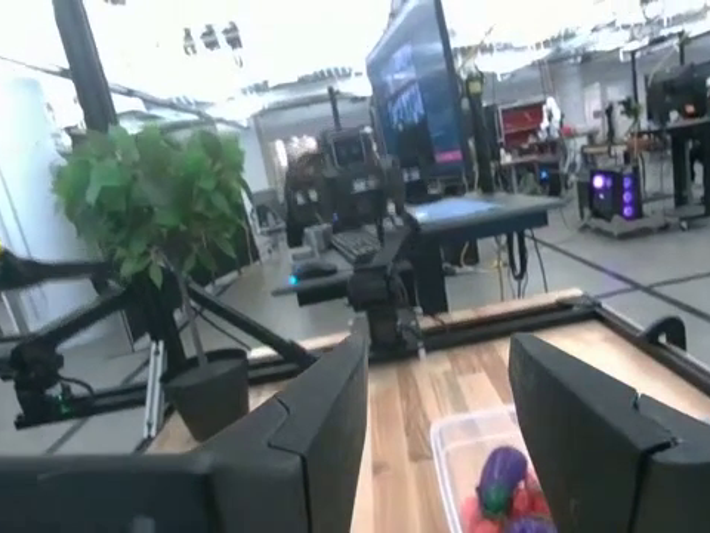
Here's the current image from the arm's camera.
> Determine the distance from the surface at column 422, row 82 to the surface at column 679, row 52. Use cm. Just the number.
472.0
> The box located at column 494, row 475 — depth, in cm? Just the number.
40.6
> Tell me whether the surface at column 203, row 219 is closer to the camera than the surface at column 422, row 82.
yes
